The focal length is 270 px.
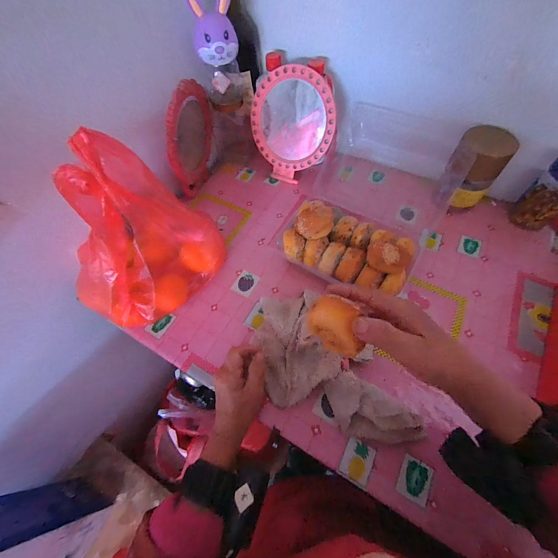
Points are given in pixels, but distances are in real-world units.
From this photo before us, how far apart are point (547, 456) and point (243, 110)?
0.69 m

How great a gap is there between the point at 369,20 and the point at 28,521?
1047 mm

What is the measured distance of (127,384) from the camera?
775 mm

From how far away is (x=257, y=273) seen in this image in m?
0.48

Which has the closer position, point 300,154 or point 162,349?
point 162,349

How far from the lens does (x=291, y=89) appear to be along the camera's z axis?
49.9 cm

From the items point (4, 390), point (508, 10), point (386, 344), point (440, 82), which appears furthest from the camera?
point (4, 390)

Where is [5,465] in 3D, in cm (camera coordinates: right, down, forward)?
(-54.0, 36.8, 52.4)

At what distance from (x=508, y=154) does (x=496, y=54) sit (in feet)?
0.48

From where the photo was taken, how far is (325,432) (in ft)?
1.14

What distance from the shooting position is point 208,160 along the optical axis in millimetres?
612

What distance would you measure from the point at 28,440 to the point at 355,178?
891 mm

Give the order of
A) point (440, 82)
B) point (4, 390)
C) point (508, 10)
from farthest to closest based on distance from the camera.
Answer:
point (4, 390) > point (440, 82) > point (508, 10)

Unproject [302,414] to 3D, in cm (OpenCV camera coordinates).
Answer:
(3.2, 18.5, 36.3)

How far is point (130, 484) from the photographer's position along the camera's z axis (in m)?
0.66

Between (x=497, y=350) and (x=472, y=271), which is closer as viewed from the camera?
(x=497, y=350)

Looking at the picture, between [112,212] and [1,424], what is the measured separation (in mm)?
516

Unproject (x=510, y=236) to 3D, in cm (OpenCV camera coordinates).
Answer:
(42.7, -7.8, 49.0)

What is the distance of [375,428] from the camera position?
1.103ft

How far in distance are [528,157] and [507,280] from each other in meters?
0.22

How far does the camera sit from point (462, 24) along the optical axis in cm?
39.1

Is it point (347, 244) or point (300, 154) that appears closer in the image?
point (347, 244)

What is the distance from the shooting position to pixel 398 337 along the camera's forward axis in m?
0.22
